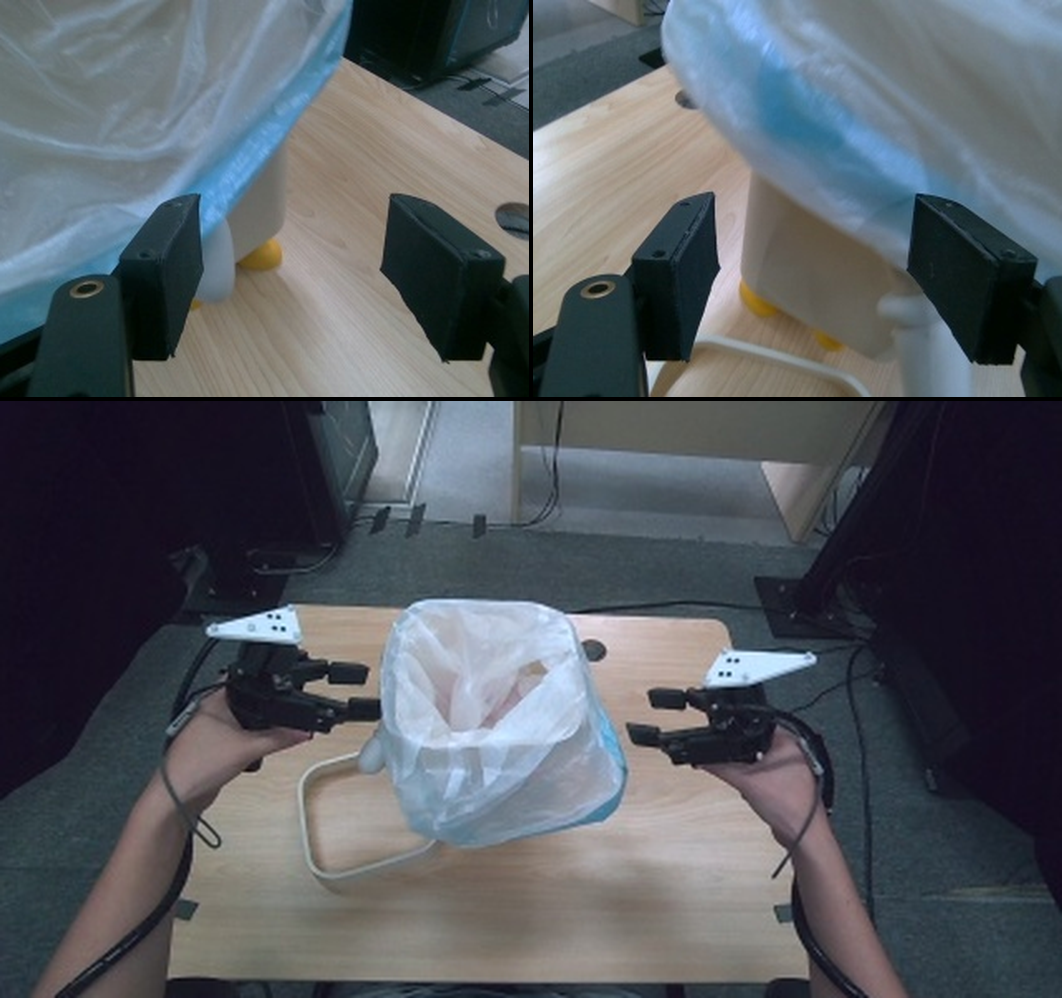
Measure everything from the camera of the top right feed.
please estimate depth for the spot at column 642, row 45
Answer in a sentence.
=> It's 1725mm away.
Can you tell how far the small cream bin located at column 804, row 273 is from the camera? Tell me briefly.
=> Roughly 213mm.
Is the spot at column 652, row 321 more in the foreground than the spot at column 541, row 50?
=> yes
Looking at this photo, is the spot at column 543, row 123 or the spot at column 580, row 169 farther from where the picture was taken? Answer in a sentence.
=> I'd go with the spot at column 543, row 123.
Would you say the spot at column 947, row 366 sits under 80mm away from the camera?
=> no
How far away does the spot at column 605, row 242 sit from the point where this was shot? Tell me briefly.
=> Close to 335mm.
